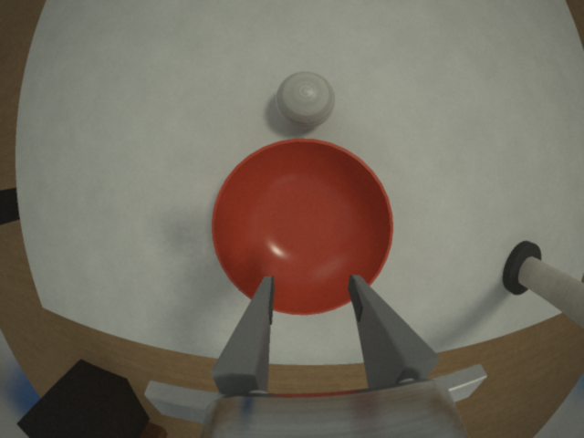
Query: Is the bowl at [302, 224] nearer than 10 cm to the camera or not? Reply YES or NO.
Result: NO.
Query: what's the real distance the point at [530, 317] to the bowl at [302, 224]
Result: 50.2 cm.
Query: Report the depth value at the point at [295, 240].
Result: 28.4 cm.
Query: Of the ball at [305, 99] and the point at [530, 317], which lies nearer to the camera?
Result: The ball at [305, 99].
